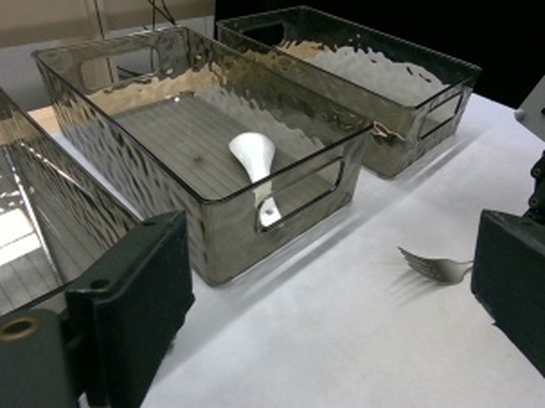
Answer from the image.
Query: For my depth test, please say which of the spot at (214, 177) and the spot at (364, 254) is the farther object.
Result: the spot at (214, 177)
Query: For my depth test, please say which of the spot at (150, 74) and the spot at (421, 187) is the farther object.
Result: the spot at (150, 74)
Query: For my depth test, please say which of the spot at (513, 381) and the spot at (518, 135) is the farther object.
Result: the spot at (518, 135)
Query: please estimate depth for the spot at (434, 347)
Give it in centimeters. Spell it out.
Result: twenty-three centimetres
